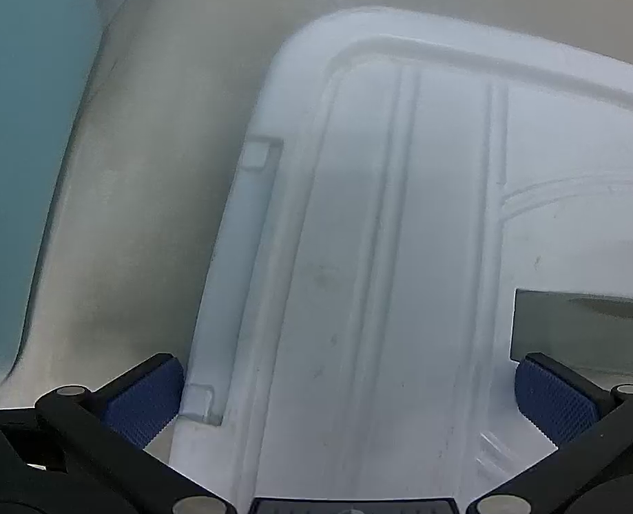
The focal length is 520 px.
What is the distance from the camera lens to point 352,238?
149 millimetres

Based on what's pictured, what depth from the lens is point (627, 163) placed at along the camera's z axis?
0.522 feet

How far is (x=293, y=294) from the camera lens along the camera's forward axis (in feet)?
0.468

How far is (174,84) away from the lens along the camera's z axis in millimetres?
184

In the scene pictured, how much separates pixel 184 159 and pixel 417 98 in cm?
8.2

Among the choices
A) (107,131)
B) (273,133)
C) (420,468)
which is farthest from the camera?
(107,131)

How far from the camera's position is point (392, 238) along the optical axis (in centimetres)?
15.0

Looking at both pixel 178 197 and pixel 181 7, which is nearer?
pixel 178 197

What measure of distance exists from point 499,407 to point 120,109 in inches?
6.53

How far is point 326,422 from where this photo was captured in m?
0.134

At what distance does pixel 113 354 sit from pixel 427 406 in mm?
97

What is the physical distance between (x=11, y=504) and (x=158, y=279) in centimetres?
10.8

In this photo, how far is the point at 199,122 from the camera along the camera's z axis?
0.179m

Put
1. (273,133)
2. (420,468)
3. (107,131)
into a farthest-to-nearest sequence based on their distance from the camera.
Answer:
1. (107,131)
2. (273,133)
3. (420,468)

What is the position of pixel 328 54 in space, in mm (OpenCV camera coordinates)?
(3, -66, 160)

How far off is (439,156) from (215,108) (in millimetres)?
82

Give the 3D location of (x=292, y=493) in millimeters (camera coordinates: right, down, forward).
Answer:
(-7, 63, 128)

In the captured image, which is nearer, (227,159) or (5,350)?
(5,350)

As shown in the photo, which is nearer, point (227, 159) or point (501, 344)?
point (501, 344)

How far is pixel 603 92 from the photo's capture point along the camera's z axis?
0.538ft

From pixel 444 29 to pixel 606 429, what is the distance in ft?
0.461

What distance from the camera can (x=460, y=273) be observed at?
0.150 meters

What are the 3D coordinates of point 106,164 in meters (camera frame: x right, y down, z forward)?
(-0.076, -0.032, 0.173)
